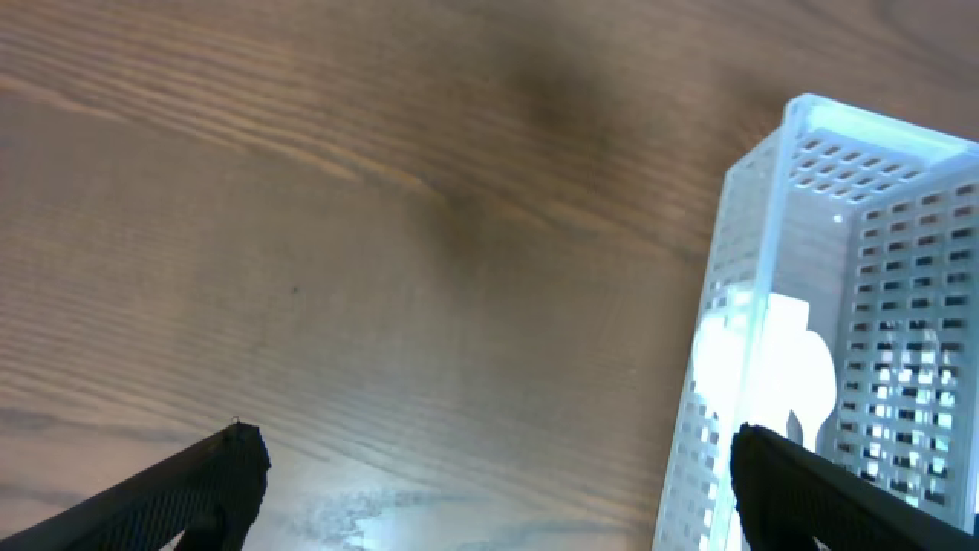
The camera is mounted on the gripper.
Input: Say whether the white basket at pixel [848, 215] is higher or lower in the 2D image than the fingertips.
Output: Higher
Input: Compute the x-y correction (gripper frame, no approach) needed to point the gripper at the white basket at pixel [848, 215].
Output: Right: 10.3 inches, then down: 1.8 inches
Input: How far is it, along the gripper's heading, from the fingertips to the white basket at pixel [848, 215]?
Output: 10.8 inches
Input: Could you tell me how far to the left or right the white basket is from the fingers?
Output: Right: 10.3 inches
